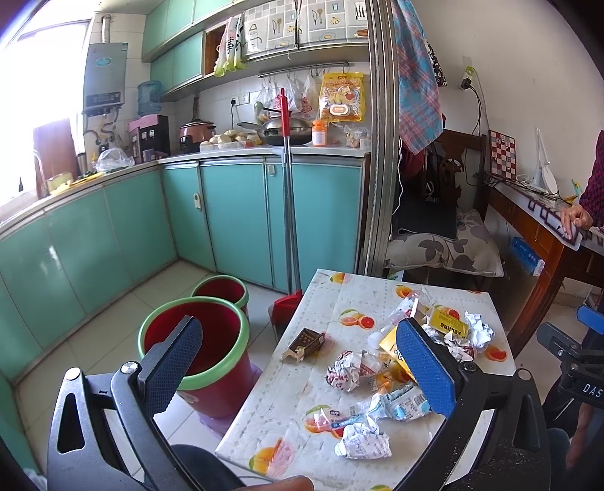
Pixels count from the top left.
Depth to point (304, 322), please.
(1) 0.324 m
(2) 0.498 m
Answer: (2) 0.498 m
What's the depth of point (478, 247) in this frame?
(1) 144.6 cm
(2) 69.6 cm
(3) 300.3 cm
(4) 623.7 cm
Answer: (2) 69.6 cm
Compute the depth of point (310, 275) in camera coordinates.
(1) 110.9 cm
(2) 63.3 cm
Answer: (1) 110.9 cm
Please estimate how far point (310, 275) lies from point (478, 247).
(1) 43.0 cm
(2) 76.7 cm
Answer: (2) 76.7 cm
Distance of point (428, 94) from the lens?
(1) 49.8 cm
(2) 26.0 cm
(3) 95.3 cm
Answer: (1) 49.8 cm
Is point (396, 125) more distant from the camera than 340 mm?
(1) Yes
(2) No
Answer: (1) Yes
